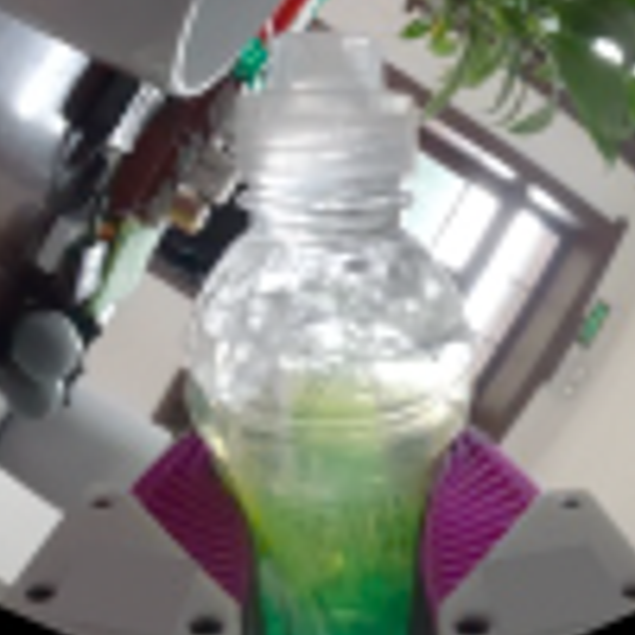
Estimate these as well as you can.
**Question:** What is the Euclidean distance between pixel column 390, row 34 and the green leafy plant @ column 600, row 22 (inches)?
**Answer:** 119.5 inches

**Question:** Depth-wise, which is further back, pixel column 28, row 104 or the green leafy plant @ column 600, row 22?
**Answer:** the green leafy plant @ column 600, row 22

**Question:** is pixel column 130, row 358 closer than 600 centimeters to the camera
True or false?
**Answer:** true

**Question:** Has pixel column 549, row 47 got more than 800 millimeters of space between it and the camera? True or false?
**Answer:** false

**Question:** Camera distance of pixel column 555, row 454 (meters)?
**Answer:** 3.527 meters

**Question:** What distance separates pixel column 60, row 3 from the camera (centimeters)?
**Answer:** 9.1 centimeters

